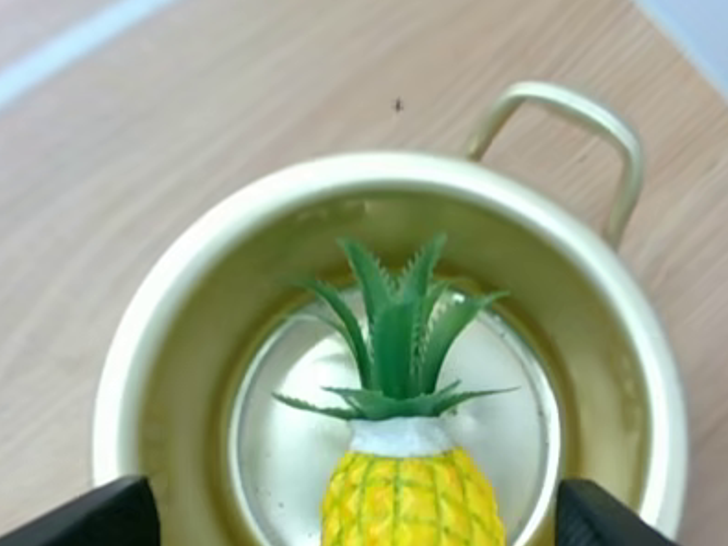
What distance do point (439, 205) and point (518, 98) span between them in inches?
4.09

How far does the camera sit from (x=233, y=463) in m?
0.258

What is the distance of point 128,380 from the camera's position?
205 mm

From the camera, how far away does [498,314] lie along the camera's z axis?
0.262 m

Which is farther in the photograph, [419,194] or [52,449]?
[52,449]

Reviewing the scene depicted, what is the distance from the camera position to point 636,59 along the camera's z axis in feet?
1.007

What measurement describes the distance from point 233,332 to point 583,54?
192 mm

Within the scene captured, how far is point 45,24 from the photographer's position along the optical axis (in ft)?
1.062

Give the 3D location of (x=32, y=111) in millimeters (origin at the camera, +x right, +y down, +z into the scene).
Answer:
(-136, -66, 312)

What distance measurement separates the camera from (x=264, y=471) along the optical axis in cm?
26.0

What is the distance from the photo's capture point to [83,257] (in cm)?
29.3

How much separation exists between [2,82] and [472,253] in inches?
8.45

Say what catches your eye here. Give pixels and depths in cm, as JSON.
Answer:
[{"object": "pot", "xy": [655, 403], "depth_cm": 19.2}]

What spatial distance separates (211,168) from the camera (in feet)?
0.989

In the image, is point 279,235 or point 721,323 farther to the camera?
point 721,323

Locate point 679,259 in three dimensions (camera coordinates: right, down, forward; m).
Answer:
(0.129, -0.006, 0.281)

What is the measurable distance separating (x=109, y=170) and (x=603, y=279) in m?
0.204
